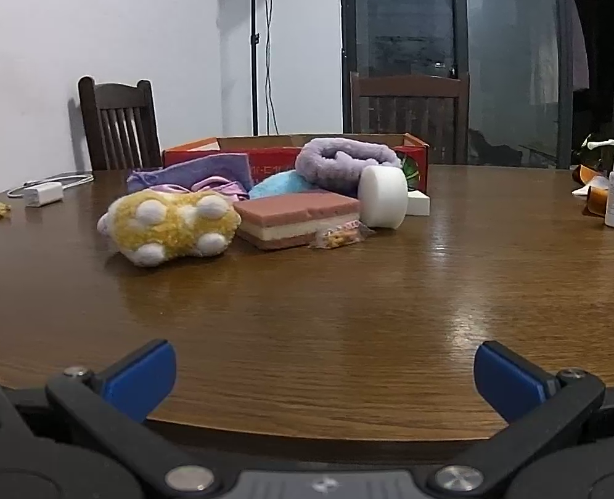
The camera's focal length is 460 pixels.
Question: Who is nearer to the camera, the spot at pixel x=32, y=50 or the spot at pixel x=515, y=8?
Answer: the spot at pixel x=32, y=50

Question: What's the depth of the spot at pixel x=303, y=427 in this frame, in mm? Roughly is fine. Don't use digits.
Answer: one hundred seventy-eight millimetres

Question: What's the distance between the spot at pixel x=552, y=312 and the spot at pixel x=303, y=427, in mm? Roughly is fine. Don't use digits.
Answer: one hundred eighty-one millimetres

